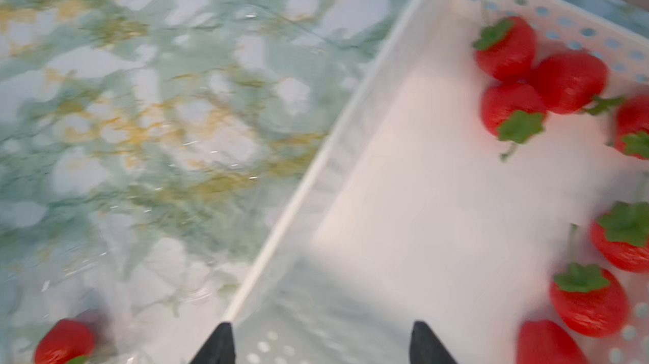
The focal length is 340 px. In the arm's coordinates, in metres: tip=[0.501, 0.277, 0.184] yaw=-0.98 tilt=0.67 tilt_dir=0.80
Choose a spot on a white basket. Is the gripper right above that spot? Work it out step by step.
White basket: at (413, 176)
Spot straight below the gripper: (349, 264)
Error right in the picture ≈ 0.048 m
Error up in the picture ≈ 0.061 m
Picture right, in the arm's axes = (cos(yaw), sin(yaw)) = (cos(-0.98), sin(-0.98)) = (0.557, -0.830)
Picture up, in the arm's axes = (-sin(yaw), cos(yaw)) = (0.830, 0.557)
Move = error right * picture right + error up * picture up = 0.048 * (0.557, -0.830) + 0.061 * (0.830, 0.557) = (0.077, -0.006) m
Goal = tip + move = (0.501, 0.277) + (0.077, -0.006) = (0.578, 0.271) m
Length of the move = sqrt(0.077^2 + (-0.006)^2) = 0.077 m
Lined up (within 0.02 m)? 0.077 >= 0.02, so no
